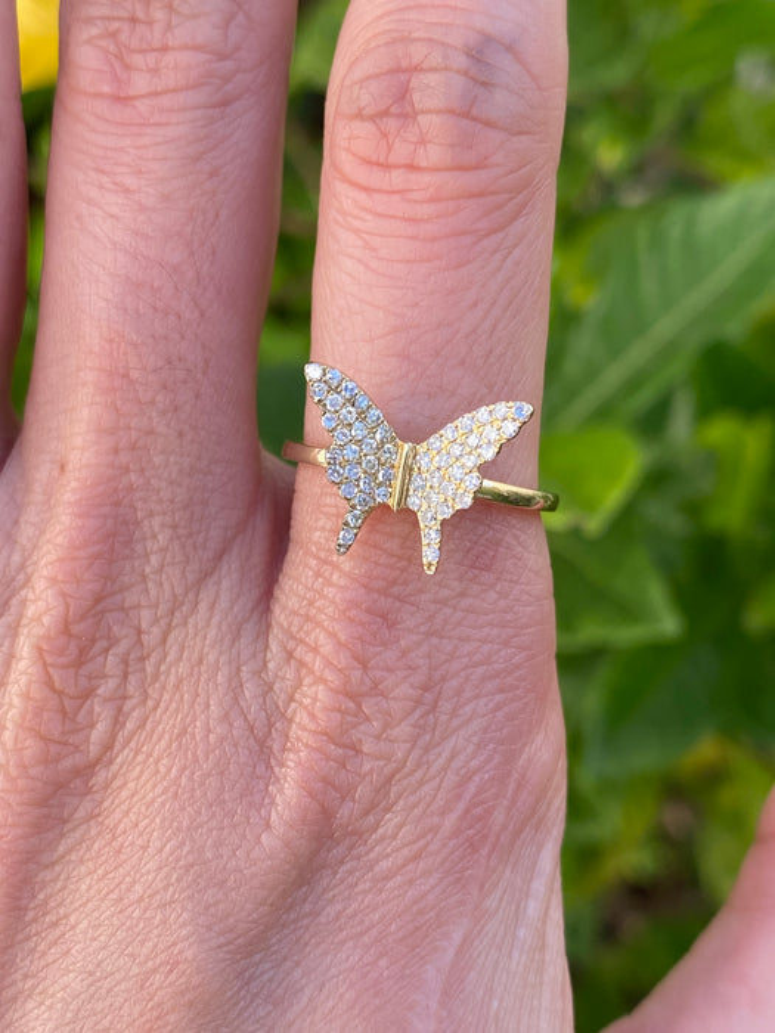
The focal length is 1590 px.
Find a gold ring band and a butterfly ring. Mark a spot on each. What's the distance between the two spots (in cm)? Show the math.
Gold ring band: pixel (480, 492), depth ≈ 11.3 cm
Butterfly ring: pixel (409, 464), depth ≈ 11.3 cm
Offset in the image plane ≈ 0.5 cm
Depth offset = 11.3 − 11.3 = 0.0 cm
Total distance = √(offset in the image plane² + depth offset²) = √(0.5² + 0.0²) = 0.5 cm
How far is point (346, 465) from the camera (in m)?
0.113
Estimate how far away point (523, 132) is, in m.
0.116
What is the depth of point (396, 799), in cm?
11.8
